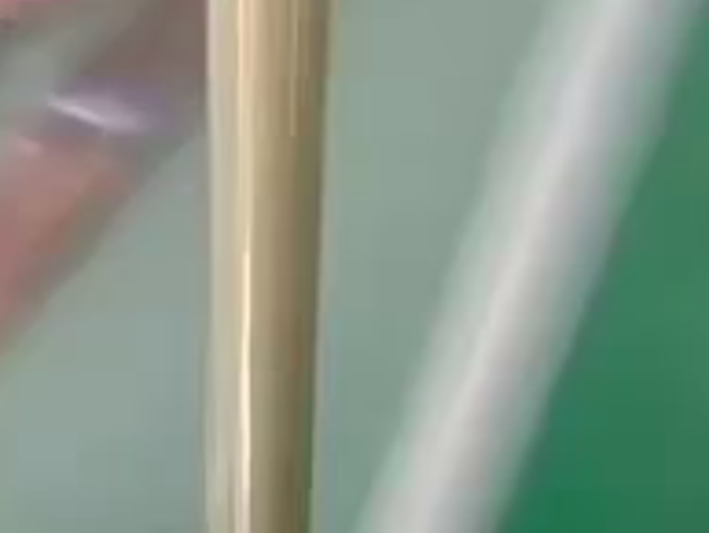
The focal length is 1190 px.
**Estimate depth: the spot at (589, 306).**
20.1 centimeters

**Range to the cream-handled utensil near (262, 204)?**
9.2 centimeters

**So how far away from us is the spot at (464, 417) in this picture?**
20.1 centimeters

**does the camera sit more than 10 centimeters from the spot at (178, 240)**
yes

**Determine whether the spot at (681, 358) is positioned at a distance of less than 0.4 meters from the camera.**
yes

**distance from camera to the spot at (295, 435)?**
9.4 centimeters

